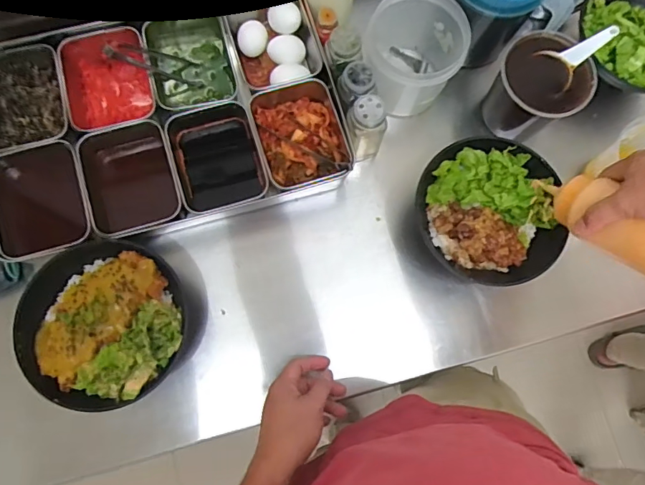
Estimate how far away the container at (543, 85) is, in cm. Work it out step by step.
Edges: (480, 108), (593, 61)
Actual size ≈ 16.2 cm
Size in pixels = √((593 − 480)² + (108 − 61)²) = 122 px
Focal length ≈ 470 px
Distance = focal length × actual size / size in pixels = 470 × 16.2 / 122 = 62.4 cm
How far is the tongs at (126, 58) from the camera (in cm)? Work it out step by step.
Edges: (105, 55), (201, 80)
Actual size ≈ 12.6 cm
Size in pixels = √((201 − 105)² + (80 − 55)²) = 99 px
Distance = focal length × actual size / size in pixels = 470 × 12.6 / 99 = 59.8 cm
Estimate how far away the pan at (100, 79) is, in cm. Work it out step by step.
Edges: (96, 32), (116, 125)
Actual size ≈ 12.5 cm
Size in pixels = √((116 − 96)² + (125 − 32)²) = 95 px
Distance = focal length × actual size / size in pixels = 470 × 12.5 / 95 = 61.8 cm
